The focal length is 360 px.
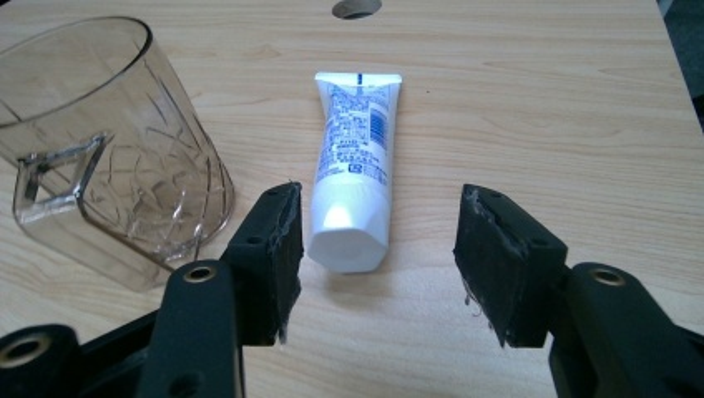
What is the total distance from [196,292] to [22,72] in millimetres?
172

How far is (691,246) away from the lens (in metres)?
0.16

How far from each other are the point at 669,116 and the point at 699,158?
0.03m

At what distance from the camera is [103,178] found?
138 millimetres

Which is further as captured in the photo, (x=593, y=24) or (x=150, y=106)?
(x=593, y=24)

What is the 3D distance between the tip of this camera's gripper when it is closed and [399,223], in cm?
8.2

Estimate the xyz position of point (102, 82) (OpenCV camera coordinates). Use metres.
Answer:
(-0.131, -0.061, 0.188)

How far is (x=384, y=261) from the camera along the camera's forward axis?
180 mm

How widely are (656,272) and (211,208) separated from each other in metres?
0.22

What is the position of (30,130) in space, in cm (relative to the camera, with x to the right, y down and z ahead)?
(-10.8, -2.3, 12.1)

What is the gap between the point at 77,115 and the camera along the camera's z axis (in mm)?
123

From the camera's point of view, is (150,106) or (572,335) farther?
(150,106)

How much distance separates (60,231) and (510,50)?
29.6 cm

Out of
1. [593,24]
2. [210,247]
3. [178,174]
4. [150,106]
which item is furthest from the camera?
[593,24]

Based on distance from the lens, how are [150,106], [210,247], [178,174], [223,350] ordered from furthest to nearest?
[210,247], [178,174], [150,106], [223,350]

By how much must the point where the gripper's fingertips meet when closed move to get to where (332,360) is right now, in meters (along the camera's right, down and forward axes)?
(-0.017, 0.063, 0.043)

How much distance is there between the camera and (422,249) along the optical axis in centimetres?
18.1

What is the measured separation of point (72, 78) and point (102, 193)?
0.08 meters

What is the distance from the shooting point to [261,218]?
83 mm

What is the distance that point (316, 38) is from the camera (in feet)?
1.07

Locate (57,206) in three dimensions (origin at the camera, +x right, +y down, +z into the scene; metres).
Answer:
(-0.093, 0.002, 0.113)

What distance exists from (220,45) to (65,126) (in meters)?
0.26

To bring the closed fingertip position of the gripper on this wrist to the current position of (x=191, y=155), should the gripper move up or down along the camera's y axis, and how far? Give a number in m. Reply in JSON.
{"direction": "up", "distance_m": 0.028}

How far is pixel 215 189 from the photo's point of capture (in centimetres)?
19.6

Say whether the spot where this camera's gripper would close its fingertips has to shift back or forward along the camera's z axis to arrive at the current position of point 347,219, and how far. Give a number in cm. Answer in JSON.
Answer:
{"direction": "forward", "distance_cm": 3.8}

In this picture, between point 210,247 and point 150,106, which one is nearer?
point 150,106

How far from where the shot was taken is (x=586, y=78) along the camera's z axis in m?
0.24
